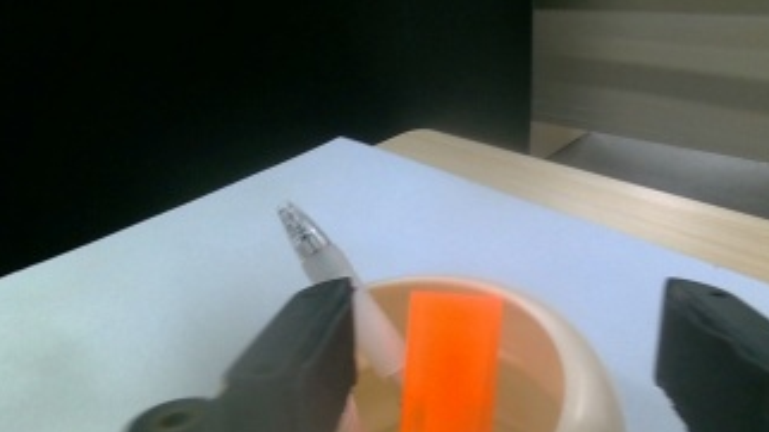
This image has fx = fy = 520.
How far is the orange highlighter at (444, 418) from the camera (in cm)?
13.3
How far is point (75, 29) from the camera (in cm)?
56.2
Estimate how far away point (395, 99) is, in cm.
90.6
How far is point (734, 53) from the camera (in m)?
1.19
